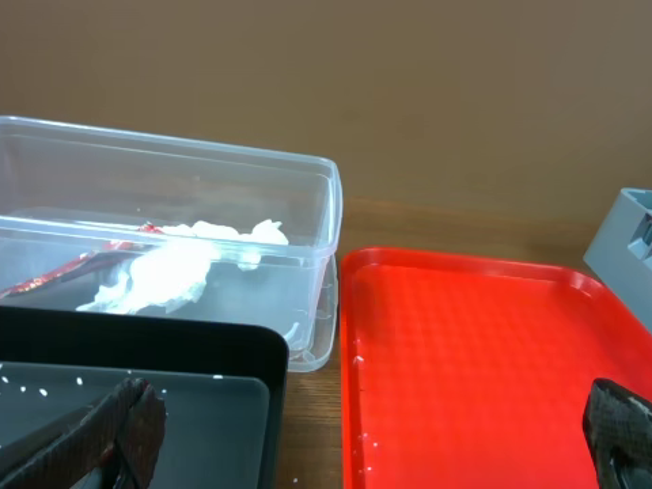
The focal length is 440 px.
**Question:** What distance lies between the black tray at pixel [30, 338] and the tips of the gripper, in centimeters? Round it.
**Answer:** It's 29 centimeters.

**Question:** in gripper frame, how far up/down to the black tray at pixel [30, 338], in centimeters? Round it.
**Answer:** You'd move 11 centimeters down.

